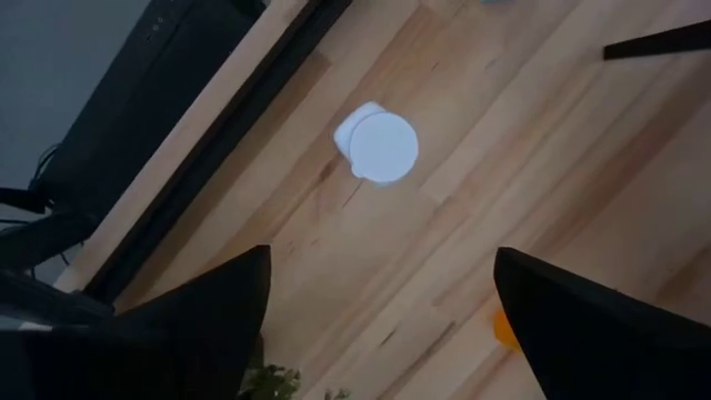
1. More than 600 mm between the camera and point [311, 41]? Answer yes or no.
No
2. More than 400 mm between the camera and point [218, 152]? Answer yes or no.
No
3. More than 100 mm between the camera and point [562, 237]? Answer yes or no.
Yes
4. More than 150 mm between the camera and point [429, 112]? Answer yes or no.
Yes
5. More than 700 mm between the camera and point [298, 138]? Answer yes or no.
No
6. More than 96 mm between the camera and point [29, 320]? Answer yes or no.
Yes
